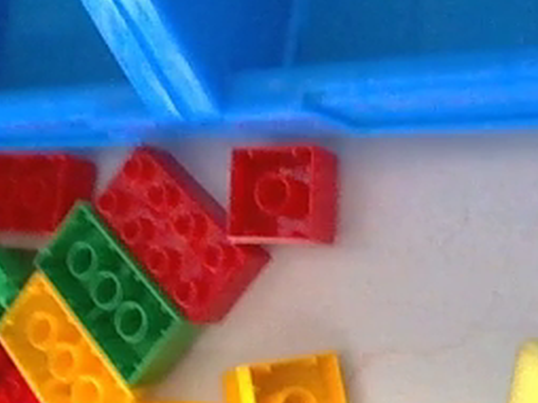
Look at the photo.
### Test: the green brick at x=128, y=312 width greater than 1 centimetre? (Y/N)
Y

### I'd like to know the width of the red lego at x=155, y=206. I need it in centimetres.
3.4 centimetres

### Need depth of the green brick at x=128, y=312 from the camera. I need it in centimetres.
29.9 centimetres

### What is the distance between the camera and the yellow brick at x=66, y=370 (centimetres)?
30.7 centimetres

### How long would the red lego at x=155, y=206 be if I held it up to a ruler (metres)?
0.065 metres

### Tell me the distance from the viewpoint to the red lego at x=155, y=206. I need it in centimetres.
30.1 centimetres

